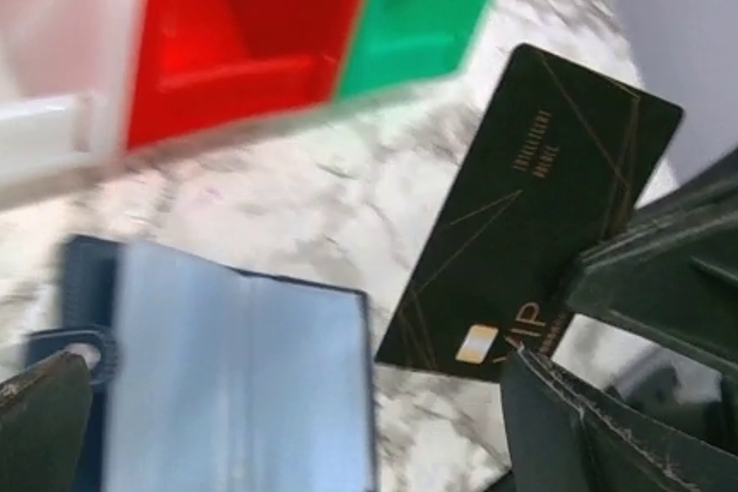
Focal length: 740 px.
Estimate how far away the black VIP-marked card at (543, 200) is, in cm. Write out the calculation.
True size ≈ 8.4 cm
Edges: (464, 376), (601, 75)
Apparent size = √((601 − 464)² + (376 − 75)²) = 331 px
Depth = focal length × true size ÷ apparent size = 740 × 8.4 ÷ 331 = 18.8 cm
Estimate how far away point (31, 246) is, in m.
0.271
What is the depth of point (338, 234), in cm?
38.3
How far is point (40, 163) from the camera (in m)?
0.249
